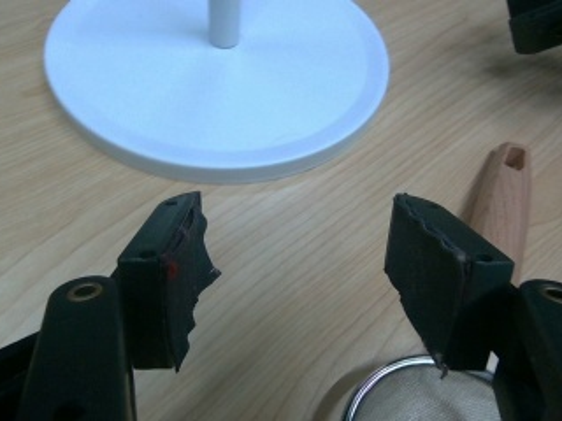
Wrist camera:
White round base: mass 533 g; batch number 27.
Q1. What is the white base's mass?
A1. The white round base has a mass of 533 g.

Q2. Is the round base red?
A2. No, it's white.

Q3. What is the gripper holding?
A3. The gripper isn't holding anything; its jaws are open.

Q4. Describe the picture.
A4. Open black gripper jaws are over a light wood-grain surface with a round white base and post, a wooden handle, and a metal-rimmed mesh item.

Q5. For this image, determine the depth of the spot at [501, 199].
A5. 0.192 m

